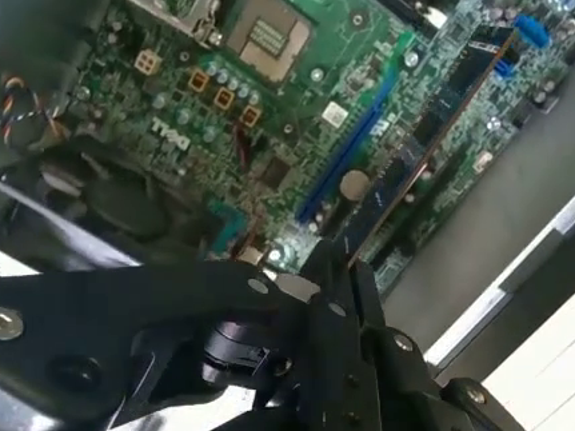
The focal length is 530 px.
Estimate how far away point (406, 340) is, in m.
0.12
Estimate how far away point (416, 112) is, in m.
0.33
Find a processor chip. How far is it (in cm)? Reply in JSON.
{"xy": [270, 34], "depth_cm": 31.3}
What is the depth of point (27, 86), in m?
0.29
